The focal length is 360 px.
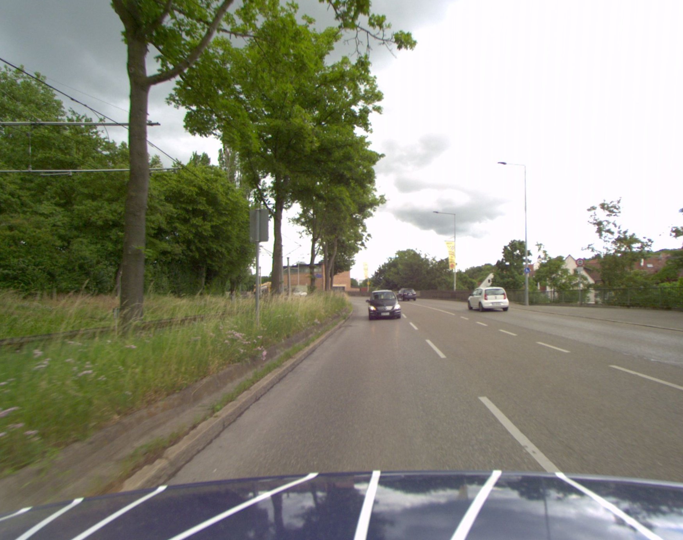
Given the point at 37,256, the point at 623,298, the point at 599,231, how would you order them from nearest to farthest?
the point at 37,256
the point at 623,298
the point at 599,231

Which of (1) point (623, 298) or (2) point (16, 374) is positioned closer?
(2) point (16, 374)

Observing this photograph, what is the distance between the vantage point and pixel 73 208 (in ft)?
75.1

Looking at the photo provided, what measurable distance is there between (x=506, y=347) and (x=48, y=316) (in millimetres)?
19169

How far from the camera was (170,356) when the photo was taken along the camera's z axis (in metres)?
5.09

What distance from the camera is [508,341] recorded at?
10.1 meters

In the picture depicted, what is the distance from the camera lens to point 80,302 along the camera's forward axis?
73.0 ft

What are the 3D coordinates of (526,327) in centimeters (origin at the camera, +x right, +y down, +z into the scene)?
(734, 226, 1322)

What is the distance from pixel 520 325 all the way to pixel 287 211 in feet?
35.1

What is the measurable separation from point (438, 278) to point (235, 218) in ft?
120

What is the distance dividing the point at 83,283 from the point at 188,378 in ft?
72.7

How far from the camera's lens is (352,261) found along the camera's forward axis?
148 feet

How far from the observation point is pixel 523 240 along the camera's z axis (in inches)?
1630

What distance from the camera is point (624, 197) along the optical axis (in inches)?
997

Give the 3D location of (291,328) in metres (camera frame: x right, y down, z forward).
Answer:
(-1.30, 1.65, 9.95)

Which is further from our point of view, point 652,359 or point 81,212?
point 81,212

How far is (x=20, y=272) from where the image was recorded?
1940 centimetres

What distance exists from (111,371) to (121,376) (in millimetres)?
124

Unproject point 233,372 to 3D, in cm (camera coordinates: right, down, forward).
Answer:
(-172, 169, 594)

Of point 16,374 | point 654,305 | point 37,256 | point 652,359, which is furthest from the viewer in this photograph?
point 37,256

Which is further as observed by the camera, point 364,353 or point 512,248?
point 512,248

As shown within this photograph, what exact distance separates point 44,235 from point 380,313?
17508 mm

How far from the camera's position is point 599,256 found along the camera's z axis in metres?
26.5
